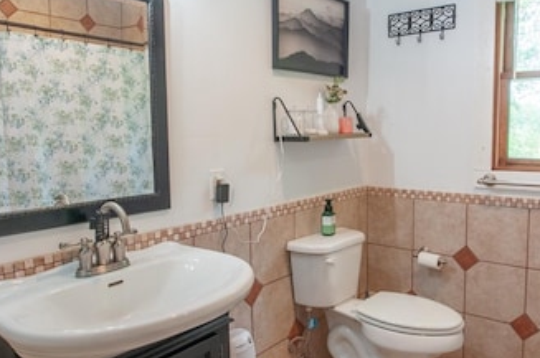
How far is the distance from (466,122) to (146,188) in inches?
63.2

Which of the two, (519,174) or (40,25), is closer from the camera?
(40,25)

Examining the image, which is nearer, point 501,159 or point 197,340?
point 197,340

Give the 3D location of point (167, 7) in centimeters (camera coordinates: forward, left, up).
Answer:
(165, 35, 60)

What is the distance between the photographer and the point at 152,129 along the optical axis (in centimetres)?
162

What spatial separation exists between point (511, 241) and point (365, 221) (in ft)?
2.70

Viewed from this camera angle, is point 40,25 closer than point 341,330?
Yes

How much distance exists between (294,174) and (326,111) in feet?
1.21

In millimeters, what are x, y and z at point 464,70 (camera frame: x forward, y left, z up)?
(2238, -1016, 565)

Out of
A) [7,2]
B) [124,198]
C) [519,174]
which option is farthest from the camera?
[519,174]

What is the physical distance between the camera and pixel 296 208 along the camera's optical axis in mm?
2194

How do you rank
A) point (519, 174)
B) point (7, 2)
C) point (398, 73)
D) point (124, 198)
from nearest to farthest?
point (7, 2) < point (124, 198) < point (519, 174) < point (398, 73)

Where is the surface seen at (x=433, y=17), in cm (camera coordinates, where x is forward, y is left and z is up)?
(232, -88, 86)

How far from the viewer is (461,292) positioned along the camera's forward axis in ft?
7.65

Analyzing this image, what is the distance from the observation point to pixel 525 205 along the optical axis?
82.4 inches

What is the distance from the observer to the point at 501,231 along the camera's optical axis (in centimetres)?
217

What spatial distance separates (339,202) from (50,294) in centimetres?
153

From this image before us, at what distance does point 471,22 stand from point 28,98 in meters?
1.97

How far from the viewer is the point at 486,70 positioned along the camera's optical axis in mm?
2160

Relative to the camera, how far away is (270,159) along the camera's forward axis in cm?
208

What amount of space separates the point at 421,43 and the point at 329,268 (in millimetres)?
1311

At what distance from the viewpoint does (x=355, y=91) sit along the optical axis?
8.38 feet

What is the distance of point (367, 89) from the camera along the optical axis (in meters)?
2.62
